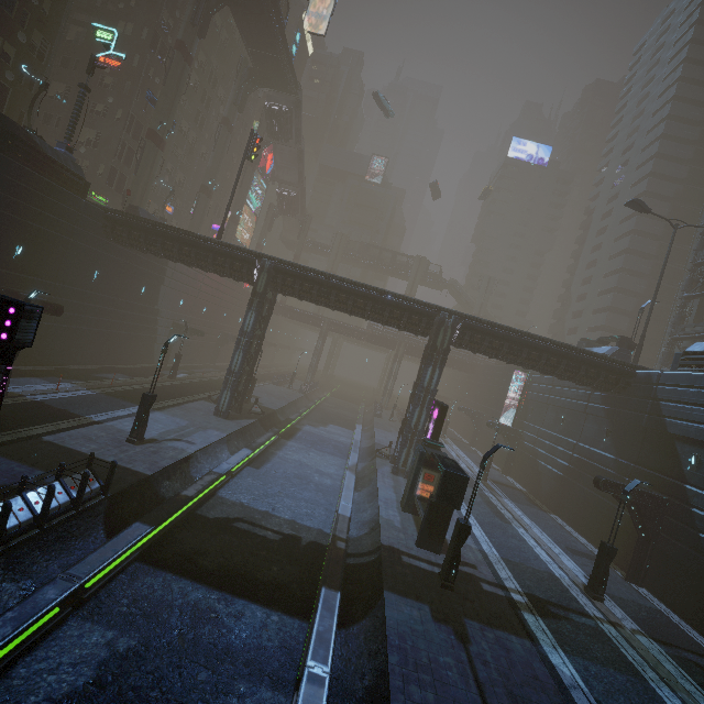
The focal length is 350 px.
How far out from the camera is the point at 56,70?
35.3 metres

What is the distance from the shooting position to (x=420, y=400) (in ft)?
81.4

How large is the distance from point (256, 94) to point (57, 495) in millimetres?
69151

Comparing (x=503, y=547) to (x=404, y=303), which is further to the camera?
(x=404, y=303)

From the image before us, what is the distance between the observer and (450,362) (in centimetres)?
5894

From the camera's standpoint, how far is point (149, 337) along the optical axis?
35344 mm

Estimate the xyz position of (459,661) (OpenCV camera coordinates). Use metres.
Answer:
(2.96, 8.56, 9.73)

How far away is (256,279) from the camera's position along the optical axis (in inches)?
1013

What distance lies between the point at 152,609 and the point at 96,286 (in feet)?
85.2

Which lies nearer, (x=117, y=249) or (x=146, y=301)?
(x=117, y=249)

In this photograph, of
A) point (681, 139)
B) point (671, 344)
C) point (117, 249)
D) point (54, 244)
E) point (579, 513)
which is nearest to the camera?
point (54, 244)

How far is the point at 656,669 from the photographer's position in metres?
12.1

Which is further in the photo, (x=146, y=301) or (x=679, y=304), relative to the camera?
(x=679, y=304)

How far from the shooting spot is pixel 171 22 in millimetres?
38531

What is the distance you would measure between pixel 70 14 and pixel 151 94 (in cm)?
1622

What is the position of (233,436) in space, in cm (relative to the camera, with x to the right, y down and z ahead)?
(-787, 560, 2344)

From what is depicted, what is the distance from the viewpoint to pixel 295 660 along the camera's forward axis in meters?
9.48

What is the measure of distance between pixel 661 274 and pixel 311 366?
46.1 m

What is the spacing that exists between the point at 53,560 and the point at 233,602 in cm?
514

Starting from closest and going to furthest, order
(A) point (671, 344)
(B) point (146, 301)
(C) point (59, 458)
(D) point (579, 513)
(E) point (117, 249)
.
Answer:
(C) point (59, 458) → (D) point (579, 513) → (E) point (117, 249) → (B) point (146, 301) → (A) point (671, 344)

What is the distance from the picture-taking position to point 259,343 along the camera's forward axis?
27.9 meters

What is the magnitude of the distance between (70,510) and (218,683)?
22.2ft

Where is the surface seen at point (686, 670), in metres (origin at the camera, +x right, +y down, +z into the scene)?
(11.98, 11.39, 12.59)
